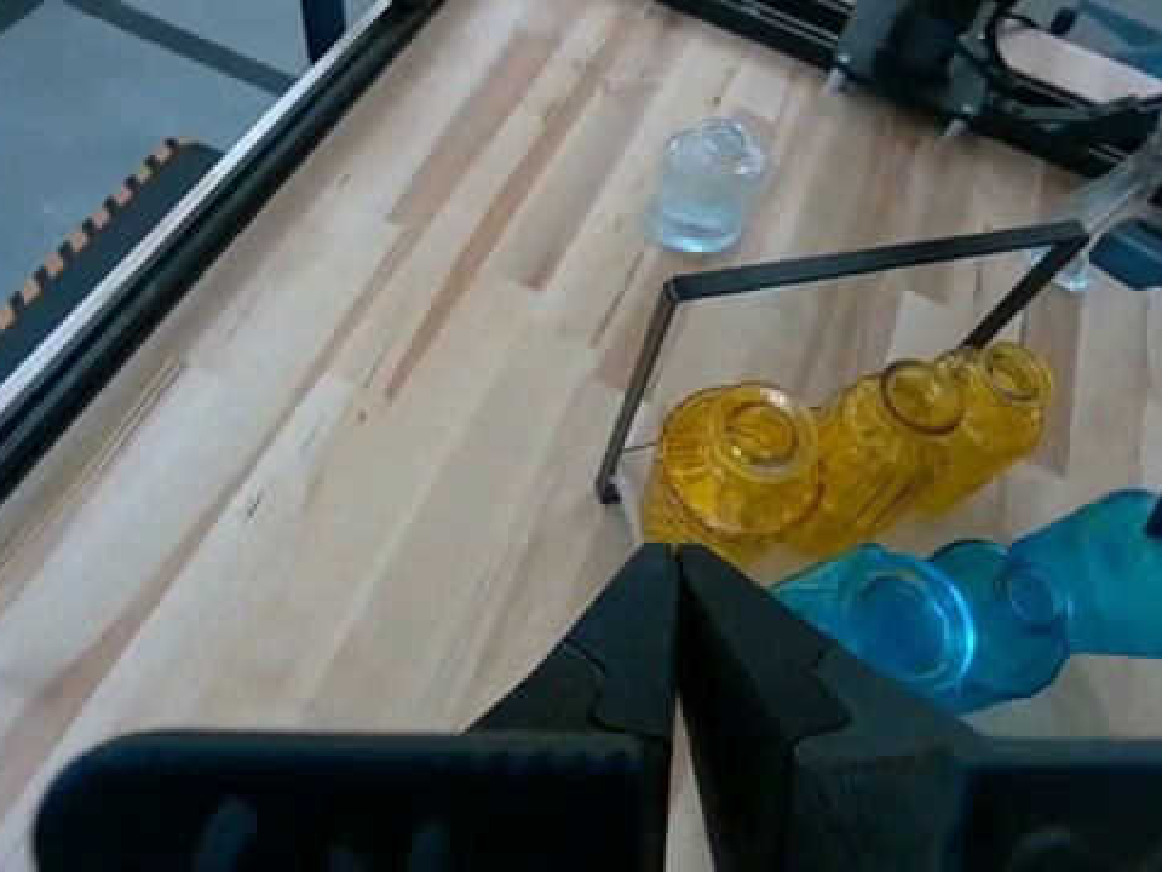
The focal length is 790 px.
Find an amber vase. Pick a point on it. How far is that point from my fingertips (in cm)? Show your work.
Where the fingertips would meet: pixel (682, 579), depth ~ 11.0 cm
Amber vase: pixel (732, 495), depth ~ 30.8 cm
Forward = object depth - fingertip depth = 30.8 - 11.0 = 19.8 cm
Right of the fingertips ~ 3.8 cm
Down from the fingertips ~ 0.2 cm
Straight-line distance = sqrt(forward**2 + right**2 + down**2) = sqrt(19.8**2 + 3.8**2 + 0.2**2) = 20.2 cm
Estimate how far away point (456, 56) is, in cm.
59.2
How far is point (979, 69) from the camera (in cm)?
63.3
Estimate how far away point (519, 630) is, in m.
0.400
